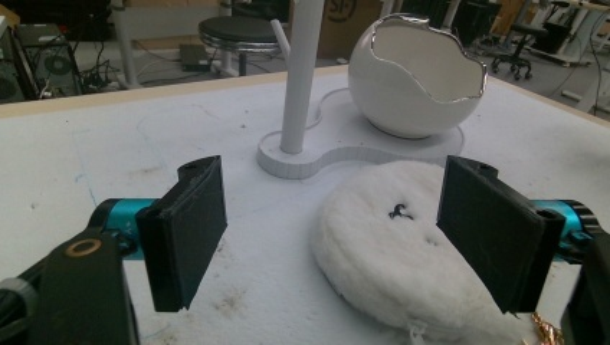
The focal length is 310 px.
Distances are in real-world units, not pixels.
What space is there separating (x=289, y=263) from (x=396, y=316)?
7.0cm

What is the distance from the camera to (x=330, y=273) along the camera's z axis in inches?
7.18

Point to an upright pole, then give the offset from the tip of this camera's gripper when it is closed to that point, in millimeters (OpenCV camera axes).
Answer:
(302, 71), offset (-11, -84, 123)

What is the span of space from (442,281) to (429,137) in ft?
0.67

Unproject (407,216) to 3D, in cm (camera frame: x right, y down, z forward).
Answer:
(7.0, 3.0, 21.3)

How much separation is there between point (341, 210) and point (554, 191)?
249 mm

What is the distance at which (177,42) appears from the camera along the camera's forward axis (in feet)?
7.11

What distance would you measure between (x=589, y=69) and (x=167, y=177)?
444.3cm

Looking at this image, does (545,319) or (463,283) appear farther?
(545,319)

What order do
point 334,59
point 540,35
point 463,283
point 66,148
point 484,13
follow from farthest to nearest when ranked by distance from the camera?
point 484,13, point 540,35, point 334,59, point 66,148, point 463,283

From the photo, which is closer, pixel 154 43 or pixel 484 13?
pixel 154 43

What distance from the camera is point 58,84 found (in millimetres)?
1289

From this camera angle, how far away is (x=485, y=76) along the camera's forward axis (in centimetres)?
30.4

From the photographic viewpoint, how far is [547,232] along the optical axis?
0.07 meters

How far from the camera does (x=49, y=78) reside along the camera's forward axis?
1260mm

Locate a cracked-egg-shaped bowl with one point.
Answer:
(416, 79)

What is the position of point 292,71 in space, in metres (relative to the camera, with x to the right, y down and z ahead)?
(-0.010, -0.078, 0.239)

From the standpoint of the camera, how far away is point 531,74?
9.787ft

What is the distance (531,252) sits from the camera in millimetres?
71
